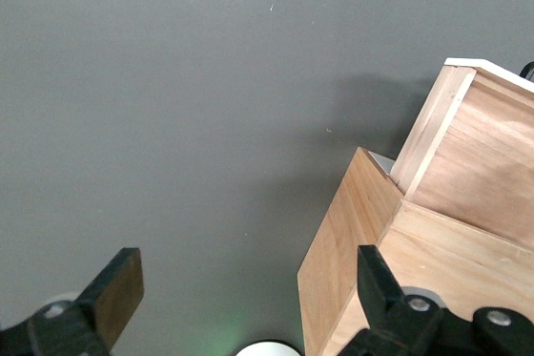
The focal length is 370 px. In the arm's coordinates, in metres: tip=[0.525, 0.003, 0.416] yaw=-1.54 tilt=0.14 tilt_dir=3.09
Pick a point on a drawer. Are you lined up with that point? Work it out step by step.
Drawer: at (501, 175)
Where the gripper would land: (270, 110)
Gap right in the image ≈ 0.301 m
Gap up in the image ≈ -0.071 m
Image right, in the arm's axes = (cos(yaw), sin(yaw)) = (cos(-1.54), sin(-1.54)) = (0.031, -1.000)
Image up, in the arm's axes = (-sin(yaw), cos(yaw)) = (1.000, 0.031)
Move = gap right × image right + gap up × image up = 0.301 × (0.031, -1.000) + (-0.071) × (1.000, 0.031) = (-0.062, -0.303) m
Target = tip + move = (0.525, 0.003) + (-0.062, -0.303) = (0.463, -0.300) m
Distance to move = √((-0.062)² + (-0.303)²) = 0.309 m
Lined up (within 0.02 m)? 0.309 ≥ 0.02, so no
